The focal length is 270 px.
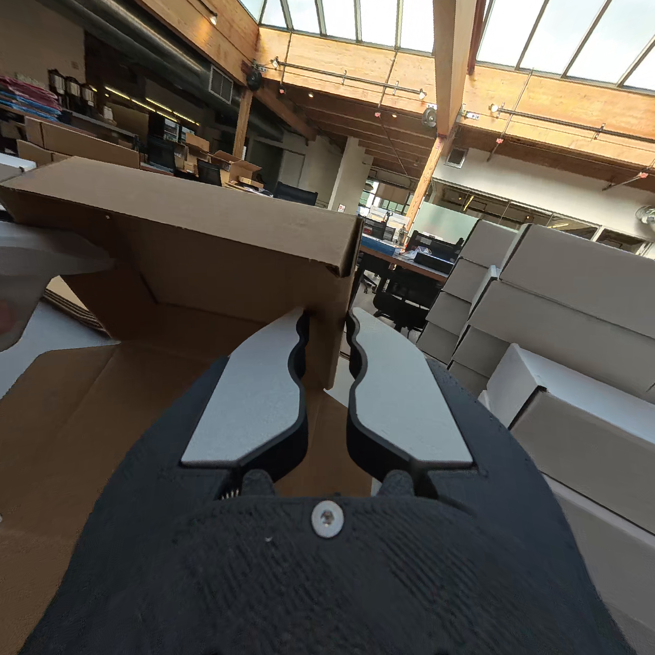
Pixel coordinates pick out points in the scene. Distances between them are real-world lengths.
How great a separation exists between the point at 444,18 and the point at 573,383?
4.048m

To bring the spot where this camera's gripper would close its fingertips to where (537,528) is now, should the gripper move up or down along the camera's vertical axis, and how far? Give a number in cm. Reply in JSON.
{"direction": "down", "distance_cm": 4.6}

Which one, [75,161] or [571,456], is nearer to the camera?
[75,161]

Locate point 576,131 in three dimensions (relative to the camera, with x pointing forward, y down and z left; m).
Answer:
(4.754, -3.396, -4.311)

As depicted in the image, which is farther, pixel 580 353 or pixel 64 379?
pixel 580 353

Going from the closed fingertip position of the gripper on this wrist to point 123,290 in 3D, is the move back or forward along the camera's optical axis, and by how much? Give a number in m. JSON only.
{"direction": "forward", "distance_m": 0.035}

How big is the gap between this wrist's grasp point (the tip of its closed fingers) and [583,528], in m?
0.212

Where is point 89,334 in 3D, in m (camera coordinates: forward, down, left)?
(0.330, 0.008, 0.286)

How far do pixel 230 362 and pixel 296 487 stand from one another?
0.096 metres

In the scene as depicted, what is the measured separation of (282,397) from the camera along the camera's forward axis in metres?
0.079

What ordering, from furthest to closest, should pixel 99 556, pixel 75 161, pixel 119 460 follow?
pixel 119 460 → pixel 75 161 → pixel 99 556

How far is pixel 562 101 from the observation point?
4.762 metres

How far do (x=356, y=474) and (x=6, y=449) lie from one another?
0.200 metres

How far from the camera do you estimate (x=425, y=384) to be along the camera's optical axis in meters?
0.084

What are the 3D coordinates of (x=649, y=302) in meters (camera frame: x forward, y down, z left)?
(0.217, -0.020, -0.254)

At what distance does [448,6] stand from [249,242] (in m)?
3.985

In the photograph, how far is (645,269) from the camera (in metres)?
0.212

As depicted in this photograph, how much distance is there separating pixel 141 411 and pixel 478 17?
5.687 m

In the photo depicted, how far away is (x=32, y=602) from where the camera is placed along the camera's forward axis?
0.430 ft

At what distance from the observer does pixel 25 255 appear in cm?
11.5

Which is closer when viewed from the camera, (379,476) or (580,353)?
(379,476)

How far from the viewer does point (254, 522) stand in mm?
49

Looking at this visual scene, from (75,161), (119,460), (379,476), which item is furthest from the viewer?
(119,460)

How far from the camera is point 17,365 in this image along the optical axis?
10.22 inches

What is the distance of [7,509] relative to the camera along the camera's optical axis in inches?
5.80

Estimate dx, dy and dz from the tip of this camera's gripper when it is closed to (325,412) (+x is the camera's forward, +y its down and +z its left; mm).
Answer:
(32, 62, 1)

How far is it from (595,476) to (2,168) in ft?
2.417
